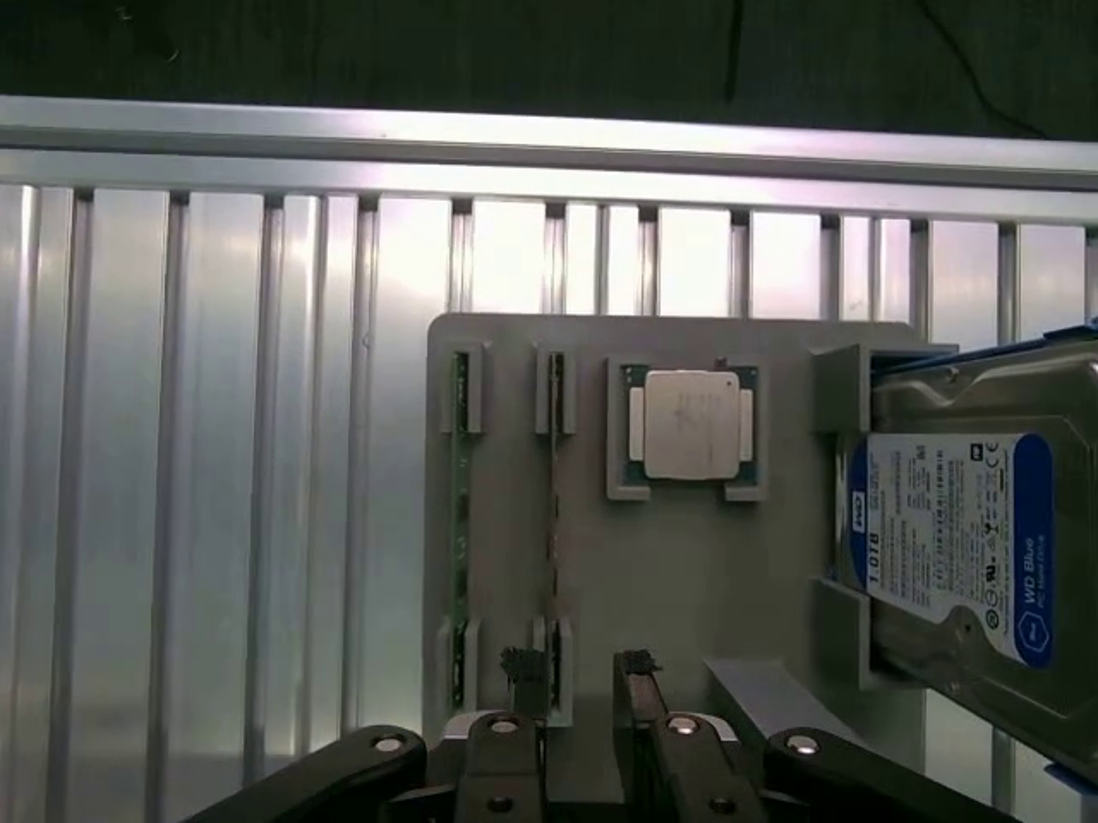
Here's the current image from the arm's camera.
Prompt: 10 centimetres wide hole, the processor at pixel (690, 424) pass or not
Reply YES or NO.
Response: YES

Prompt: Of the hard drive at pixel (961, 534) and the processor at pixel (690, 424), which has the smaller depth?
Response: the hard drive

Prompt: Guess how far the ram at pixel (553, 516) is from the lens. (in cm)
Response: 27.1 centimetres

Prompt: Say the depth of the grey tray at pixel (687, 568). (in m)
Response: 0.278 metres

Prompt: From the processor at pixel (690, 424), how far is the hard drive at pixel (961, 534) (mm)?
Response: 101 millimetres

